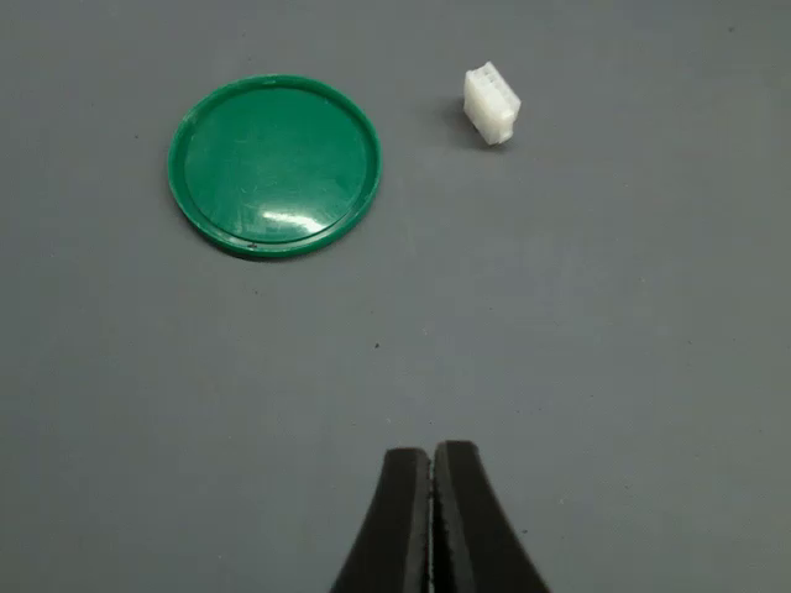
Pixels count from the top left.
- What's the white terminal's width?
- 1.3 in
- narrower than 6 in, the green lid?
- yes
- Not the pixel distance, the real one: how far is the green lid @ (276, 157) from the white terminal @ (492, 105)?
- 3.7 in
